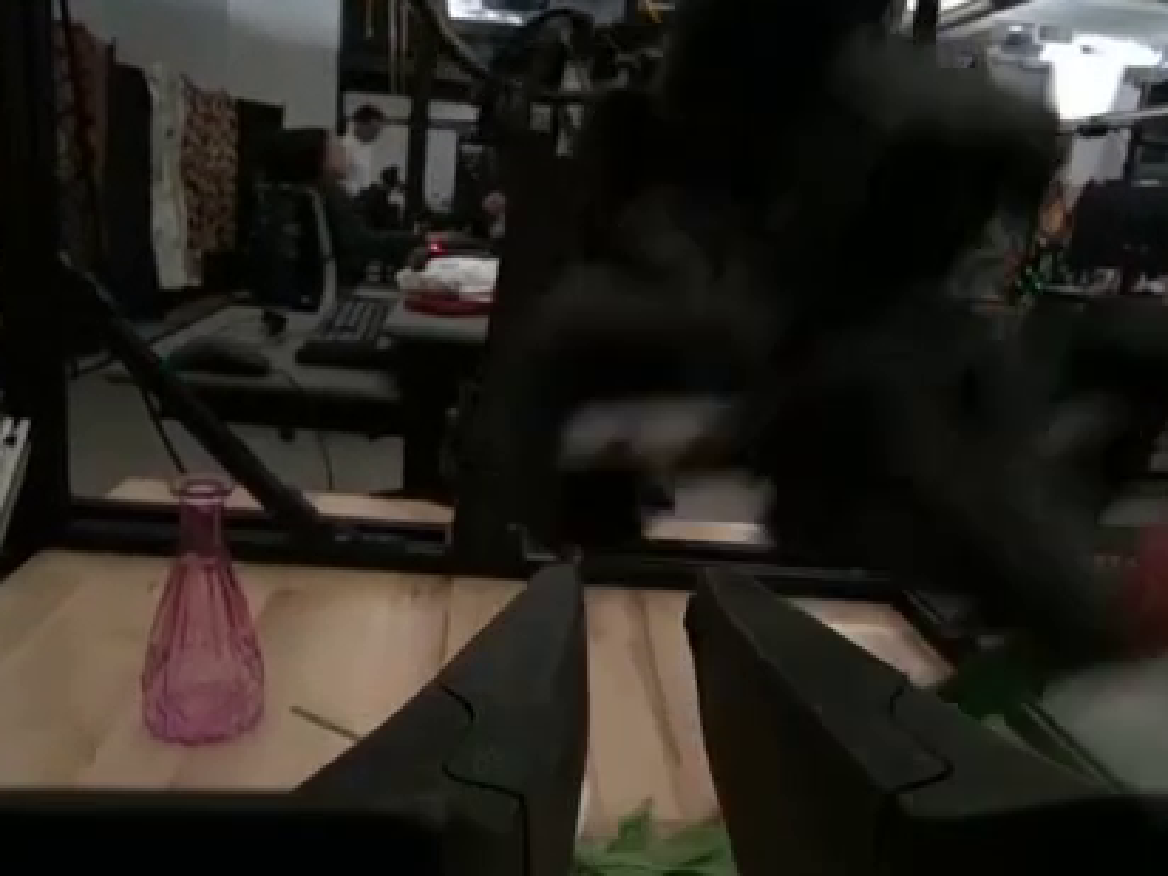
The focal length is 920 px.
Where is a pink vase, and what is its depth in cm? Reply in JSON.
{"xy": [199, 673], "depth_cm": 51.9}
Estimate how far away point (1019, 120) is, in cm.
20.9
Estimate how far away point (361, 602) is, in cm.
69.9
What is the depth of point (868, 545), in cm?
20.8
